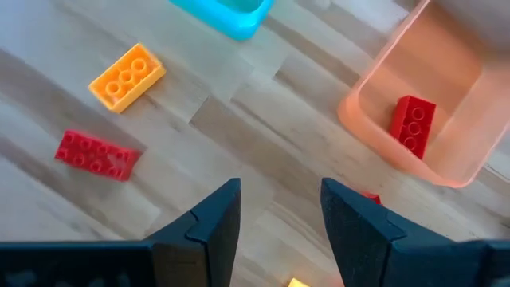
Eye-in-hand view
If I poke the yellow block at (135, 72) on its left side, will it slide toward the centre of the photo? yes
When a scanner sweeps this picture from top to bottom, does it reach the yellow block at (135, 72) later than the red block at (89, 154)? no
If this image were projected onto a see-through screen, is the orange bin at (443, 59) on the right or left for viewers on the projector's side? right
